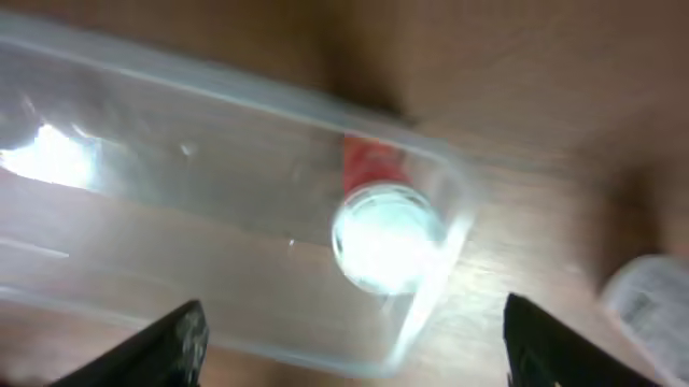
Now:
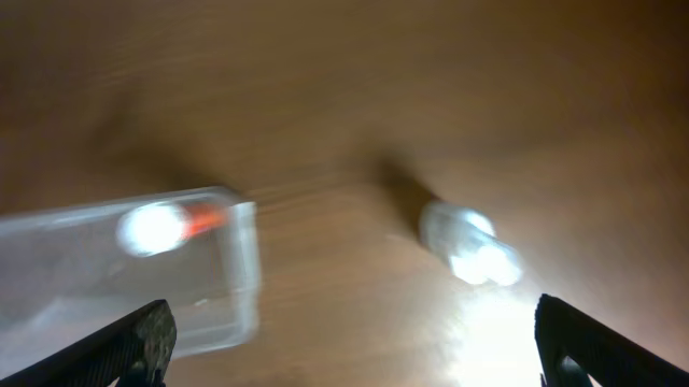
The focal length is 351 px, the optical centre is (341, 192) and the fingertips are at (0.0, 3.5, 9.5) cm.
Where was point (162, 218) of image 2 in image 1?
[398, 220]
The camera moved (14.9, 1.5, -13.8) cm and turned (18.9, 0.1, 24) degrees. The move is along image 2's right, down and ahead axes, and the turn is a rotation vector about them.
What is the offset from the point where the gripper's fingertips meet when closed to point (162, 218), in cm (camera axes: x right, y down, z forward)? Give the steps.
Same point in image 1: (398, 220)
Lens distortion: small
With the camera's turn undone = (398, 220) rotated by (-18.9, -0.1, -24) degrees = (434, 312)
Disparity in x = 434 − 162 = 272 px
Pixels from centre = 434 − 341 = 93 px
Depth = (focal length × move right − pixels from centre × move ahead) / disparity = (351 × 14.9 − 93 × (-13.8)) / 272 = (5229.9 − (-1283.4)) / 272 = 6513.3 / 272 = 23.9 cm
Right of the camera = (x − centre x) × depth / focal length = (162 − 341) × 23.9 / 351 = -12.2 cm
Down from the camera = (y − centre y) × depth / focal length = (218 − 192) × 23.9 / 351 = 1.8 cm
Offset = (right, down, depth) − fingertips = (-12.2, 1.8, 23.9) − (0.0, 3.5, 9.5) = (-12.2, -1.7, 14.4) cm
Between the fingers? no
